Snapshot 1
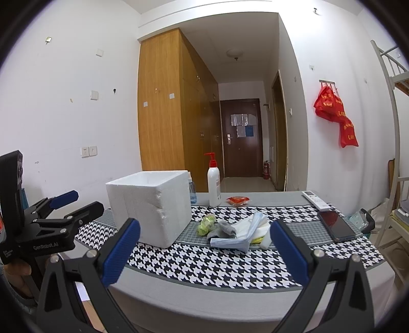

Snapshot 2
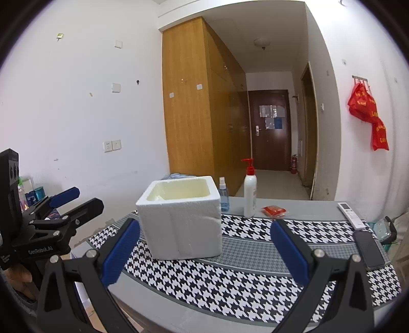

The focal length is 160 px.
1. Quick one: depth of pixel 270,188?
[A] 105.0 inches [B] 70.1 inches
[A] 105.0 inches
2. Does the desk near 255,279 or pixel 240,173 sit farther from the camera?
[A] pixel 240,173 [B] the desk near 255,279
[A] pixel 240,173
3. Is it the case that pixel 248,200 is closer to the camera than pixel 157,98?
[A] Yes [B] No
[A] Yes
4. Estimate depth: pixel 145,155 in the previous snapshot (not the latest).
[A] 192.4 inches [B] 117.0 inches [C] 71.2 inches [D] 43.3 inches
[C] 71.2 inches
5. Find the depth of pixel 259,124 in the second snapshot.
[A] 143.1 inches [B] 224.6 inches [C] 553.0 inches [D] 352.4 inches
[A] 143.1 inches
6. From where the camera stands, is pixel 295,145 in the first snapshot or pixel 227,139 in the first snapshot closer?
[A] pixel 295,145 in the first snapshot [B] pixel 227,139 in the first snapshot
[A] pixel 295,145 in the first snapshot
